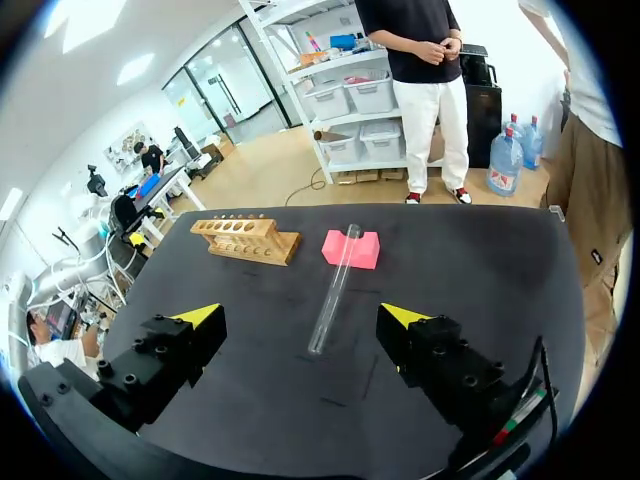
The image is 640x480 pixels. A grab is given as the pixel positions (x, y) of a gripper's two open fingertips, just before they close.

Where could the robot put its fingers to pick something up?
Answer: [[344, 269], [360, 233]]

